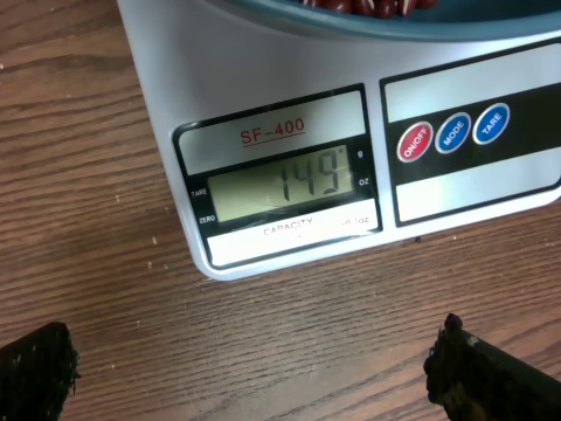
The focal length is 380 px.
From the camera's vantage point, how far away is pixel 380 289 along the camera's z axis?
0.171 meters

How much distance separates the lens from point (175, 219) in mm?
156

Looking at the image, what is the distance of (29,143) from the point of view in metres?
0.145

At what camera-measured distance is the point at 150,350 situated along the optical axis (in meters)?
0.166

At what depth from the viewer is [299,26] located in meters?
0.121

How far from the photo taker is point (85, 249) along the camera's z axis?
0.508 feet

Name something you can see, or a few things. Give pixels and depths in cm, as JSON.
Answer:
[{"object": "display", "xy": [283, 188], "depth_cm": 14.0}]

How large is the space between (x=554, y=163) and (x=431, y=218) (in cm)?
5.0

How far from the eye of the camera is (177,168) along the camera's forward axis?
133 mm

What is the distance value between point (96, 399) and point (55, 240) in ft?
0.251

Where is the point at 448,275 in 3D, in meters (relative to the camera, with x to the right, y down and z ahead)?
(0.075, 0.029, 0.173)

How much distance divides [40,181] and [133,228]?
0.041 meters

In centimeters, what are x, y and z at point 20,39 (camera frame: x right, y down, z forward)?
(-9.8, -6.5, 13.7)

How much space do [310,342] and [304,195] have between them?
2.84 inches

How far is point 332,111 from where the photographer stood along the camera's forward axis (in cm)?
13.4

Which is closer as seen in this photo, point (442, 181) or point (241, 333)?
point (442, 181)

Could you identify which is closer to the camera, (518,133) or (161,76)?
(161,76)

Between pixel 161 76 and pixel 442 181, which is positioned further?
pixel 442 181
